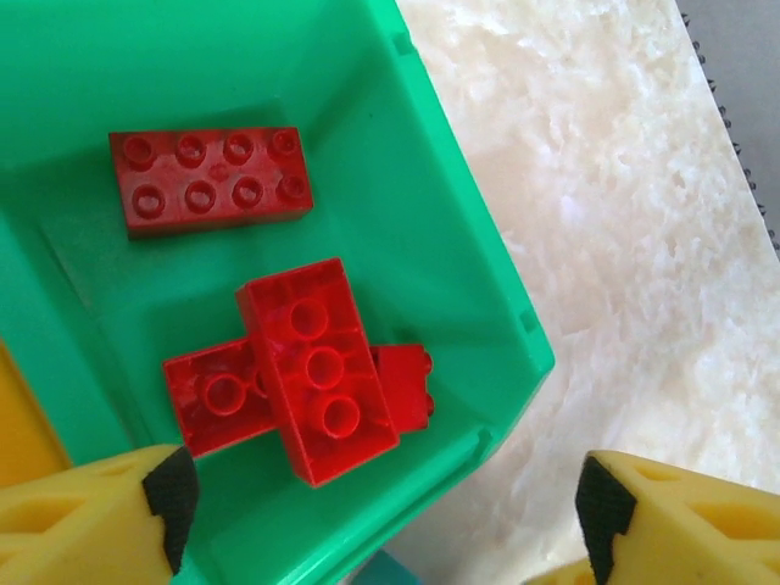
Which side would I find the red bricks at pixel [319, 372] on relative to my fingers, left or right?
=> left
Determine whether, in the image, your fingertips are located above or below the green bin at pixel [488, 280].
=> below
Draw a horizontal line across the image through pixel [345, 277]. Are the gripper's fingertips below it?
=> yes
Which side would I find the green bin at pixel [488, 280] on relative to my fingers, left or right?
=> right
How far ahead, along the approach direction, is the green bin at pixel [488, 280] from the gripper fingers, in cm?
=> 6 cm
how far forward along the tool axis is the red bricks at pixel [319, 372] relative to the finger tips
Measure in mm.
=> 55 mm
